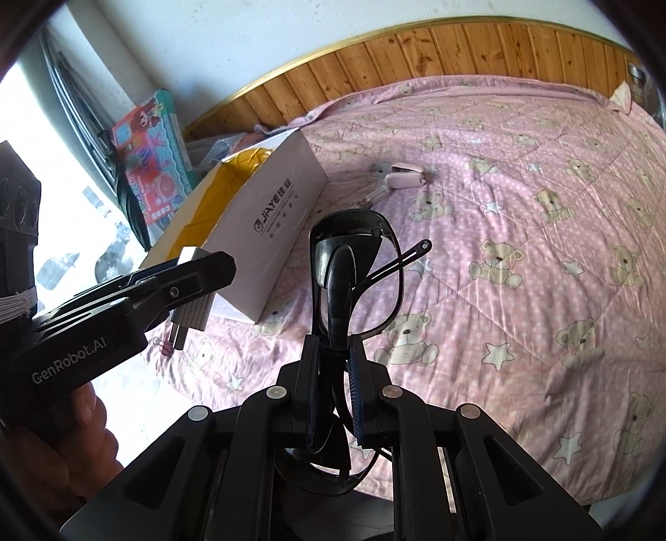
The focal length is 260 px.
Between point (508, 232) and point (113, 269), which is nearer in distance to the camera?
point (508, 232)

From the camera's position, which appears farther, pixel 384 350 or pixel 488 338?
pixel 384 350

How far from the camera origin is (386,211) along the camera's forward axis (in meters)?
0.35

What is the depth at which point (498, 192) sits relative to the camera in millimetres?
275

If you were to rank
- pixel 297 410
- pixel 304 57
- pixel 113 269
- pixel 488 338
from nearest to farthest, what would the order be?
pixel 297 410, pixel 488 338, pixel 304 57, pixel 113 269

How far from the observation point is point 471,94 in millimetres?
463

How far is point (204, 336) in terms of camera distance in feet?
1.17

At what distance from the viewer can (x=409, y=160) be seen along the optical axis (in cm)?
39.8

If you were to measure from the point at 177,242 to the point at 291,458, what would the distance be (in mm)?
459

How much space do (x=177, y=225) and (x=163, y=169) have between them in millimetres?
530

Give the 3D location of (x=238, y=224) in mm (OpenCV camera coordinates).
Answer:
(-111, -63, 295)

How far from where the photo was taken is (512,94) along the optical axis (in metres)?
0.40

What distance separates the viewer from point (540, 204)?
235 mm

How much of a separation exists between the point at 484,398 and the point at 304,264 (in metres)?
0.27

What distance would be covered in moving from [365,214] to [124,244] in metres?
4.87

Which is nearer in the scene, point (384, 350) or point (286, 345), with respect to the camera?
point (384, 350)

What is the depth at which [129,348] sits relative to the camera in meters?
0.06

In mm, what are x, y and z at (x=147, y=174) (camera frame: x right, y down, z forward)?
(-691, -384, 735)

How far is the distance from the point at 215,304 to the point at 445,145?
17.92 inches

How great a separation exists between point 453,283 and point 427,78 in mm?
612

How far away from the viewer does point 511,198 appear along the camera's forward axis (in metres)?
0.26

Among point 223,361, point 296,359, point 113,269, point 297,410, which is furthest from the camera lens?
point 113,269

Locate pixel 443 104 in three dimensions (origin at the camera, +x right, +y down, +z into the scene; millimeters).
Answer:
(284, -428, 488)
